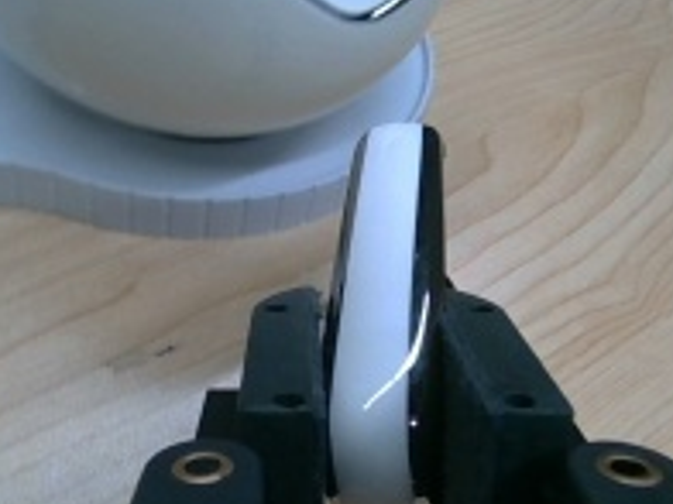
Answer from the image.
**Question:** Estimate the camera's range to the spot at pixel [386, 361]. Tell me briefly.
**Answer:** Roughly 9.2 cm.

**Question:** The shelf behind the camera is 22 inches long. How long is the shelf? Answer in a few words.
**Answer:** 22 inches long

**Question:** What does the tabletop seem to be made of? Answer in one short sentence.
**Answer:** It seems to be made of light wood.

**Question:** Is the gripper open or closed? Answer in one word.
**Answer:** Closed

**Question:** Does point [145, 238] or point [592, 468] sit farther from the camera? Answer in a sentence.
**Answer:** It's point [145, 238].

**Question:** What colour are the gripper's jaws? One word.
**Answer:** Black

